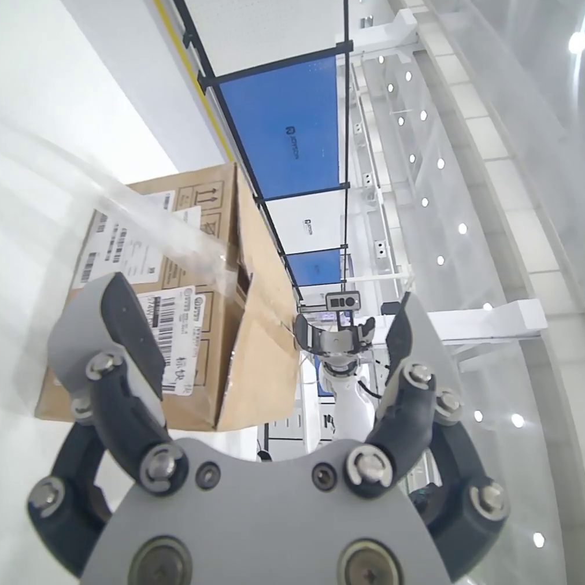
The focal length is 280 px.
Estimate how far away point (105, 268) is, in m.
0.259
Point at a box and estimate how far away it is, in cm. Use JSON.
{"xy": [245, 380], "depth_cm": 23.2}
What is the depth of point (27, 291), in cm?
23.1
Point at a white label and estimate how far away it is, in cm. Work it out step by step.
Position in the image: (173, 318)
Opposite edges: (168, 289), (193, 384)
Span in the image = sqrt((193 - 168)^2 + (384 - 289)^2) = 98 px
Real span: about 8.0 cm
Depth = focal length * real span / span in the image = 280 * 8.0 / 98 = 22.9 cm
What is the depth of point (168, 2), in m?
1.710
